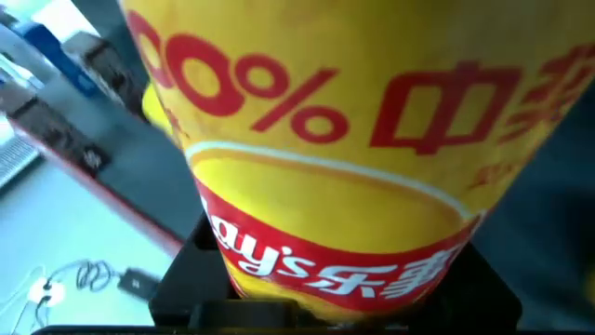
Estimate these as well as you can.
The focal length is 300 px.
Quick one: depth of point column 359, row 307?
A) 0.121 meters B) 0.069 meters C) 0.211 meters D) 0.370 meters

B)

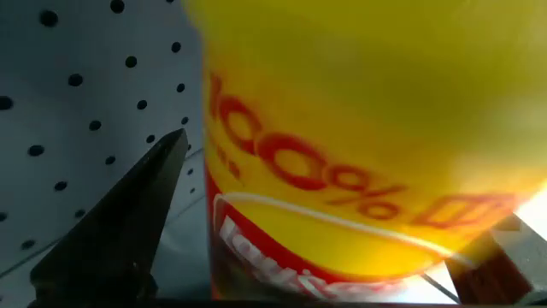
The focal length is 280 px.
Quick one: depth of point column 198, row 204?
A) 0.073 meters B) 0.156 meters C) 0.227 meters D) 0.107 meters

C)

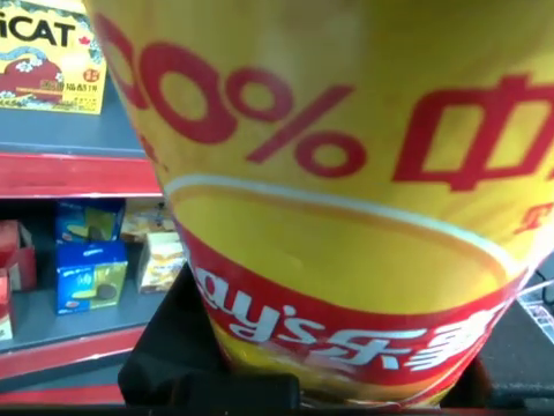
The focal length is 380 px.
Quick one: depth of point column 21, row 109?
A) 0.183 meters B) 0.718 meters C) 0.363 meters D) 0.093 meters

C)

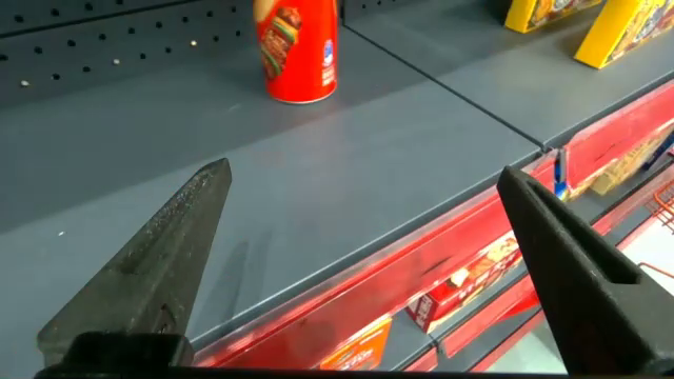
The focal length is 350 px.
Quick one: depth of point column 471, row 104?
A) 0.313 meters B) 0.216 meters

A)

